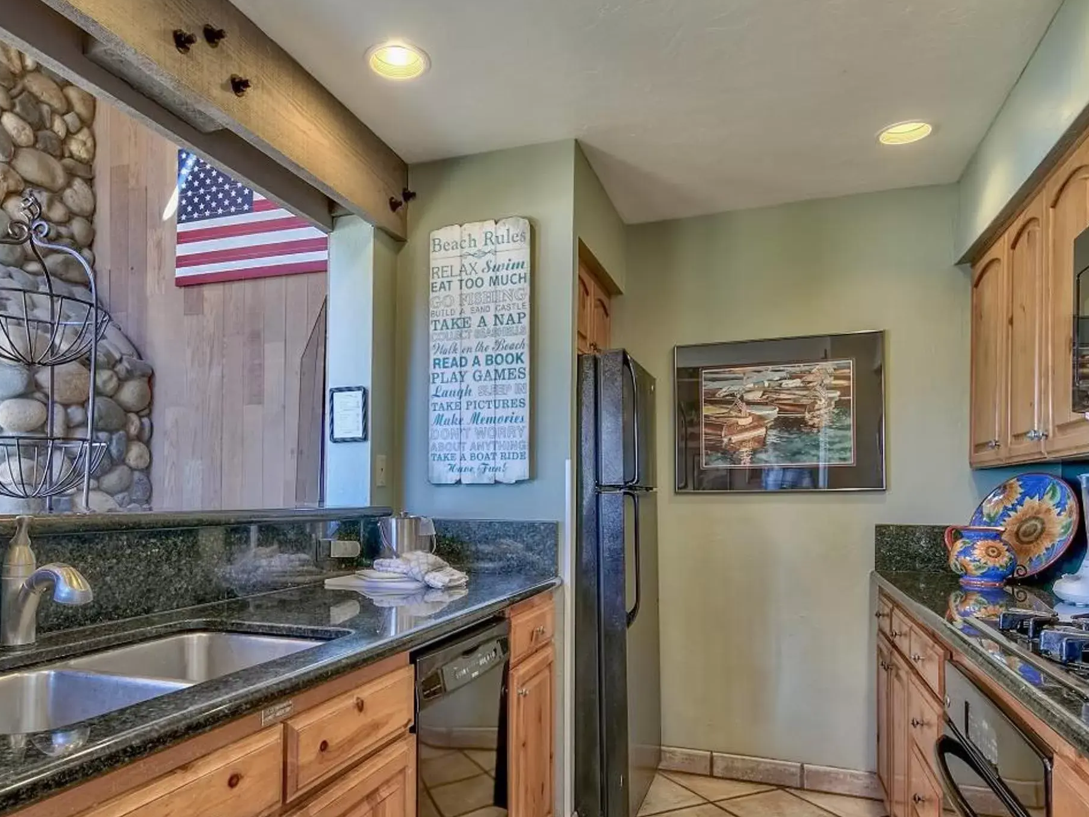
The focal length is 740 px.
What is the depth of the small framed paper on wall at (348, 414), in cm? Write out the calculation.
Endpoints: (348, 386), (348, 443)
Real size: about 20.2 cm
Size in pixels = 443 - 386 = 57 px
Depth = focal length * real size / size in pixels = 740 * 20.2 / 57 = 262.2 cm
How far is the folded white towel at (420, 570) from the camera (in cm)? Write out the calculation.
Endpoints: (374, 561), (468, 580)
Real size: about 28.5 cm
Size in pixels = sqrt((468 - 374)^2 + (580 - 561)^2) = 96 px
Depth = focal length * real size / size in pixels = 740 * 28.5 / 96 = 219.7 cm
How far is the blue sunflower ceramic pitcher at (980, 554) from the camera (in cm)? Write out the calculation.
Endpoints: (948, 558), (1016, 558)
Real size: about 21.7 cm
Size in pixels = 1016 - 948 = 68 px
Depth = focal length * real size / size in pixels = 740 * 21.7 / 68 = 236.1 cm
